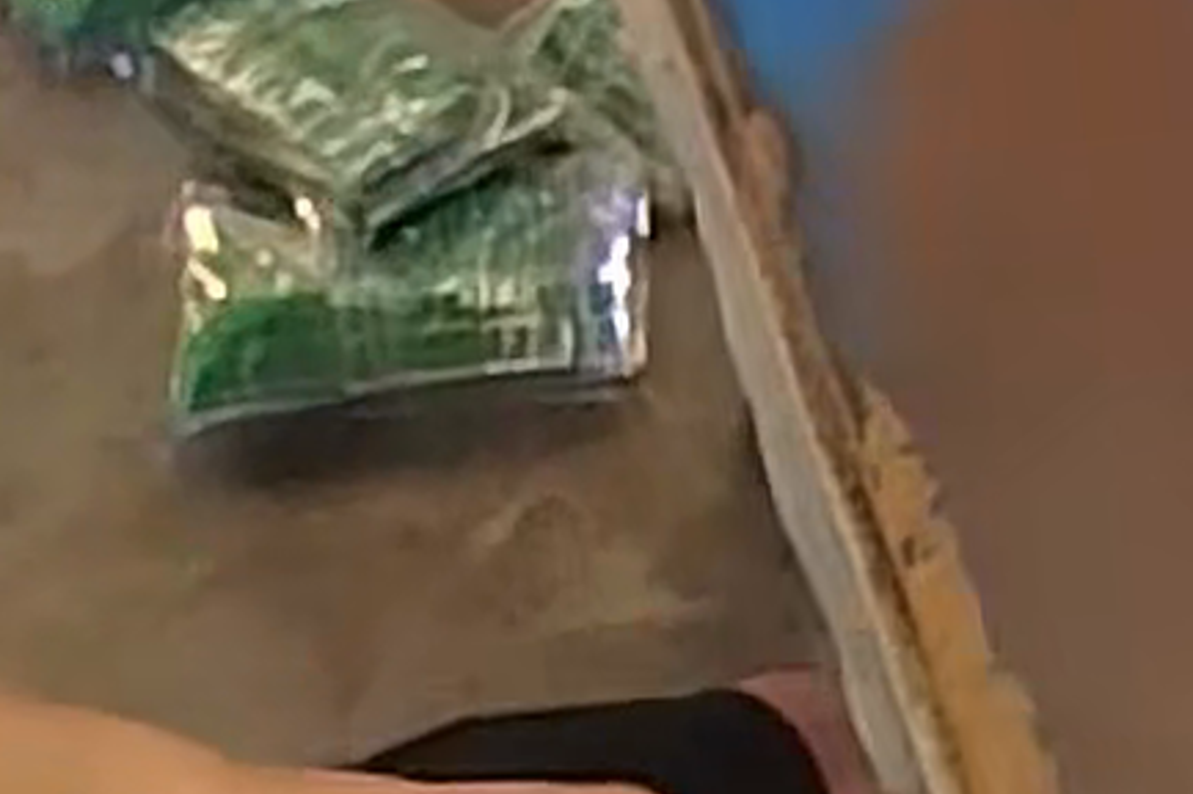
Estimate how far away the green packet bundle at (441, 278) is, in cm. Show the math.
Edge pixels: (180, 314), (645, 272)
Real size ≈ 27.5 cm
Size in the image = sqrt((645 - 180)^2 + (314 - 272)^2) = 467 px
Focal length ≈ 2200 px
Depth = focal length * real size / size in the image = 2200 * 27.5 / 467 = 129.6 cm
